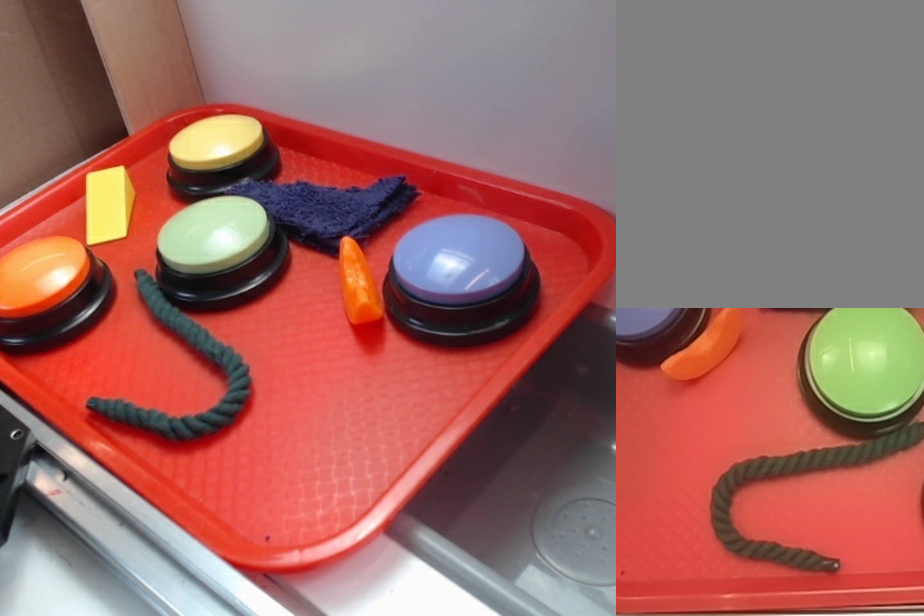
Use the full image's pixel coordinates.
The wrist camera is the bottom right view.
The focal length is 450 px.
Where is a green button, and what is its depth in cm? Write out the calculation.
Pixel: (869, 360)
Edges: (815, 322), (922, 404)
Apparent size = √((922 - 815)² + (404 - 322)²) = 135 px
Physical size ≈ 8.3 cm
Depth = focal length · physical size / apparent size = 450 · 8.3 / 135 = 27.7 cm
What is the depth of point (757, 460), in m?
0.29
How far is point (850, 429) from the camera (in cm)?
29.0
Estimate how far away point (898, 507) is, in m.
0.30
